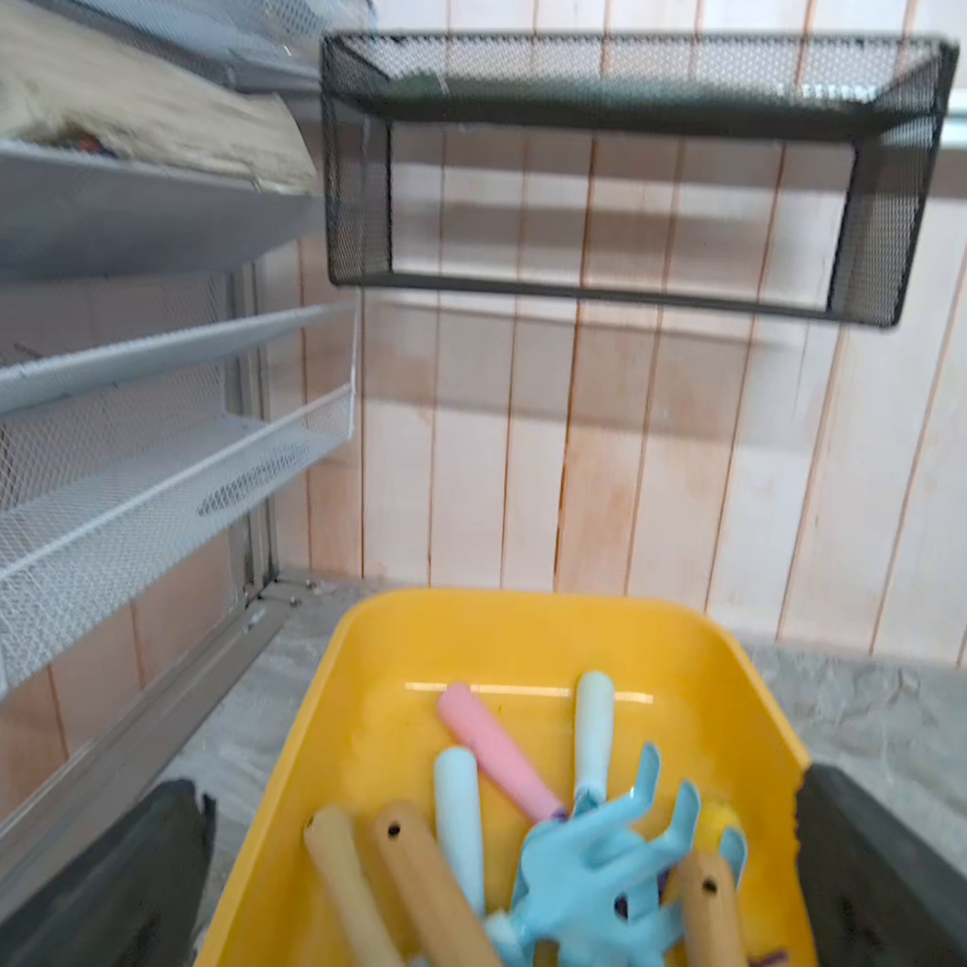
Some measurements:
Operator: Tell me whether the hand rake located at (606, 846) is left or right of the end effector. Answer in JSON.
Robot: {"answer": "right"}
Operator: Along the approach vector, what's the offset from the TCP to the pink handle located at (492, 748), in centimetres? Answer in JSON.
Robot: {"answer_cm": 18.7}
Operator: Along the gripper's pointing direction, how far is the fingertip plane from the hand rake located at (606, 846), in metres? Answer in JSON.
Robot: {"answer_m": 0.124}
